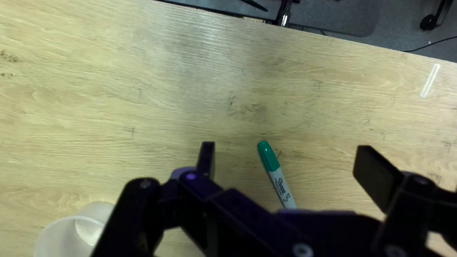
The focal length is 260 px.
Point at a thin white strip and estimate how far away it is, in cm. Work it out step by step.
Location: (430, 80)
Edge pixels: (422, 97), (438, 64)
Size in the image = √((438 - 422)² + (97 - 64)²) = 37 px
Physical size ≈ 5.8 cm
Depth = focal length × physical size / size in the image = 260 × 5.8 / 37 = 40.8 cm
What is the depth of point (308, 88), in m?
0.423
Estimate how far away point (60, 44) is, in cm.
38.5
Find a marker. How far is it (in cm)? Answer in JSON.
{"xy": [278, 178], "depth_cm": 42.9}
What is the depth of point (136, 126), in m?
0.417
